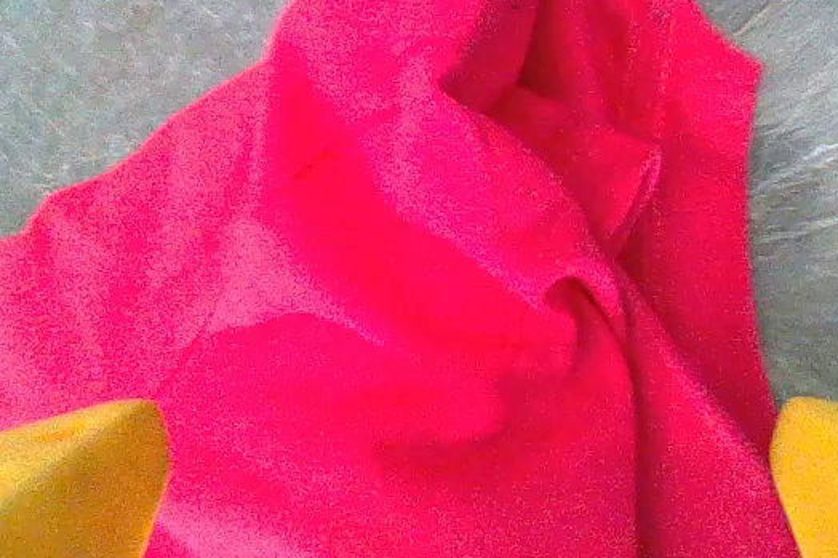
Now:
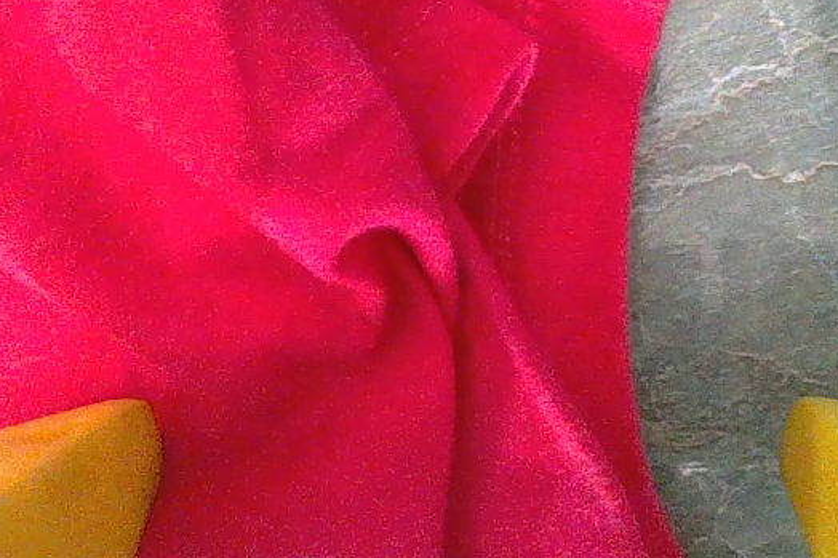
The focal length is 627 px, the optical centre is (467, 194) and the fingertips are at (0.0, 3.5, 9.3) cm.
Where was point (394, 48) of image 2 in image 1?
[567, 164]
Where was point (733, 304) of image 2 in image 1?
out of view
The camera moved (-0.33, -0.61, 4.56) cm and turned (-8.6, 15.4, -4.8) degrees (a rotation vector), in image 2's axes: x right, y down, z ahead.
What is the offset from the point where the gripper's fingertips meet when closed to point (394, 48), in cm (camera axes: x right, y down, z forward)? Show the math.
Match in image 1: (567, 164)
Lens distortion: small
With the camera's turn undone = (567, 164) rotated by (8.6, -15.4, 4.8) degrees = (404, 70)
Disparity in y = 70 - 48 = 22 px
Pixels from centre = 70 - 194 = -124 px
Depth = (focal length * move down - pixels from centre * move ahead) / disparity = (627 * (-0.61) - (-124) * 4.56) / 22 = (-382.47 - (-565.44)) / 22 = 182.97 / 22 = 8.3 cm
Right of the camera = (x - centre x) * depth / focal length = (394 - 467) * 8.3 / 627 = -1.0 cm
Down from the camera = (y - centre y) * depth / focal length = (48 - 194) * 8.3 / 627 = -1.9 cm
From the fingertips = (right, down, depth) - fingertips = (-1.0, -1.9, 8.3) - (0.0, 3.5, 9.3) = (-1.0, -5.4, -1.0) cm
Between the fingers? no
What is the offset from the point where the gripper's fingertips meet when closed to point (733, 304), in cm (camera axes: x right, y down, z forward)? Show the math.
Match in image 1: out of view, so can't triangulate
Depth by eye ~ 9.9 cm
Right of the camera = (x - centre x) * depth / focal length = (733 - 467) * 9.9 / 627 = 4.2 cm
Down from the camera = (y - centre y) * depth / focal length = (304 - 194) * 9.9 / 627 = 1.7 cm
From the fingertips = (right, down, depth) - fingertips = (4.2, 1.7, 9.9) - (0.0, 3.5, 9.3) = (4.2, -1.8, 0.6) cm
Between the fingers? maybe
